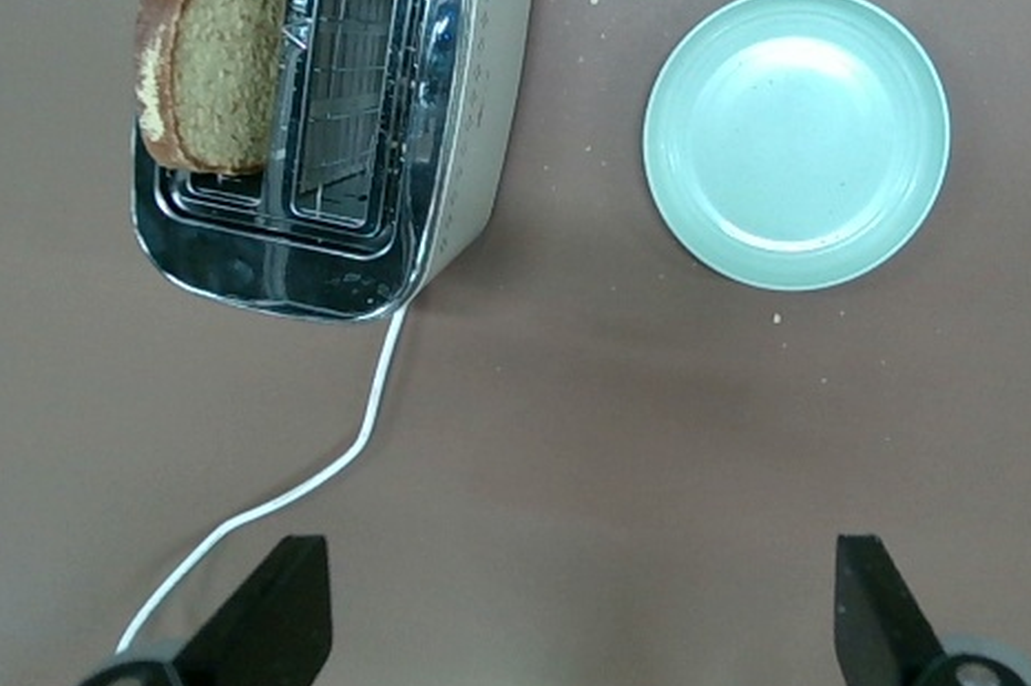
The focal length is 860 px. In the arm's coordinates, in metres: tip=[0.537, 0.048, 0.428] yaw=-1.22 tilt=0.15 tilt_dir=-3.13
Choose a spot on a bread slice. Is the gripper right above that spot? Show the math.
Bread slice: pixel (213, 3)
Spot straight below the gripper: (655, 179)
Gap right in the picture ~ -0.185 m
Gap up in the picture ~ 0.112 m
Picture right, in the arm's axes = (cos(yaw), sin(yaw)) = (cos(-1.22), sin(-1.22)) = (0.344, -0.939)
Picture up, in the arm's axes = (-sin(yaw), cos(yaw)) = (0.939, 0.344)
Move = gap right * picture right + gap up * picture up = -0.185 * (0.344, -0.939) + 0.112 * (0.939, 0.344) = (0.042, 0.212) m
Goal = tip + move = (0.537, 0.048) + (0.042, 0.212) = (0.579, 0.260) m
Distance to move = sqrt(0.042**2 + 0.212**2) = 0.216 m
Lined up (within 0.02 m)? 0.216 >= 0.02, so no
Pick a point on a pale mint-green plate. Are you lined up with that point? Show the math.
Pale mint-green plate: pixel (797, 136)
Spot straight below the gripper: (655, 179)
Gap right in the picture ~ 0.095 m
Gap up in the picture ~ 0.026 m
Picture right, in the arm's axes = (cos(yaw), sin(yaw)) = (cos(-1.22), sin(-1.22)) = (0.344, -0.939)
Picture up, in the arm's axes = (-sin(yaw), cos(yaw)) = (0.939, 0.344)
Move = gap right * picture right + gap up * picture up = 0.095 * (0.344, -0.939) + 0.026 * (0.939, 0.344) = (0.057, -0.080) m
Goal = tip + move = (0.537, 0.048) + (0.057, -0.080) = (0.594, -0.032) m
Distance to move = sqrt(0.057**2 + (-0.080)**2) = 0.098 m
Lined up (within 0.02 m)? 0.098 >= 0.02, so no
